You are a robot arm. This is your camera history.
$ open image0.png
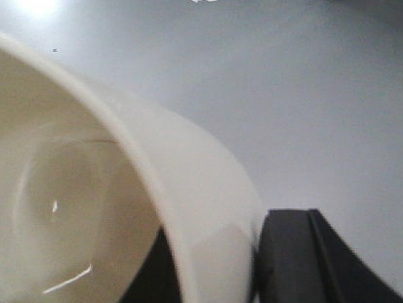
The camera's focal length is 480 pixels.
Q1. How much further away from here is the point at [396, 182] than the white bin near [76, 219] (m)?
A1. 1.14 metres

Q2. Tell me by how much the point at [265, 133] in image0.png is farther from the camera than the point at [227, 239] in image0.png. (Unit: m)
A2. 1.40 metres

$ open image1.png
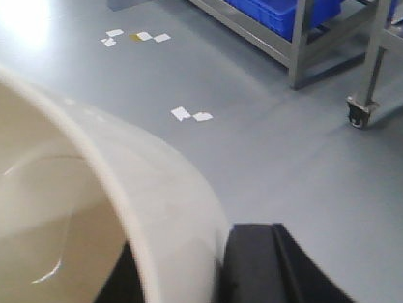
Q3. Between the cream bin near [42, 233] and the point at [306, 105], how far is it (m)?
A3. 1.56 metres

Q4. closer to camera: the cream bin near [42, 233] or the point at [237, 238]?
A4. the point at [237, 238]

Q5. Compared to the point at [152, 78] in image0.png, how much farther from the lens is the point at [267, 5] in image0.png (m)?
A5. 0.31 metres

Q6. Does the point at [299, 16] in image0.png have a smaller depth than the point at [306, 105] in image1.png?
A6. no

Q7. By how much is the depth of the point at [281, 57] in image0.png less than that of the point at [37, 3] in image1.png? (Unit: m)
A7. 0.45 metres

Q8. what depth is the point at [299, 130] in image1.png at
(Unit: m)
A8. 1.58 metres

